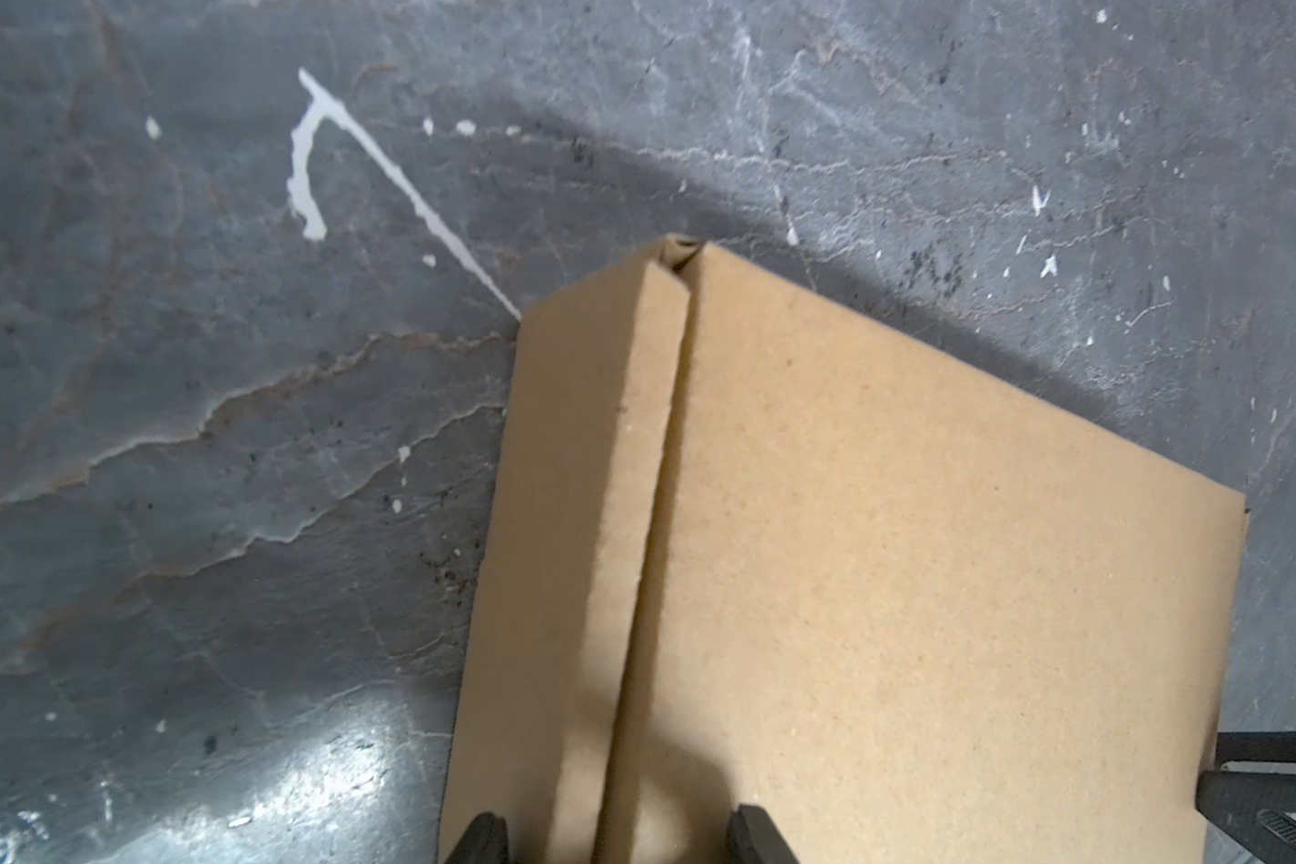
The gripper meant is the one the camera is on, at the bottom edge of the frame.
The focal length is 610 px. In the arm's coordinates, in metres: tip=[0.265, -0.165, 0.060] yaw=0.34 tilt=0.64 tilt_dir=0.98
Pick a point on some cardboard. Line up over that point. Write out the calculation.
Cardboard: at (912, 648)
Where the gripper would land: (617, 853)
Error right in the image ≈ 0.062 m
Error up in the image ≈ 0.023 m
Image right, in the arm's axes = (cos(yaw), sin(yaw)) = (cos(0.34), sin(0.34)) = (0.943, 0.333)
Image up, in the arm's axes = (-sin(yaw), cos(yaw)) = (-0.333, 0.943)
Move = error right × image right + error up × image up = 0.062 × (0.943, 0.333) + 0.023 × (-0.333, 0.943) = (0.051, 0.042) m
New position = tip + move = (0.265, -0.165) + (0.051, 0.042) = (0.316, -0.123) m
Distance to move = √(0.051² + 0.042²) = 0.066 m
Lined up to begin with (within 0.02 m)? 0.066 ≥ 0.02, so no
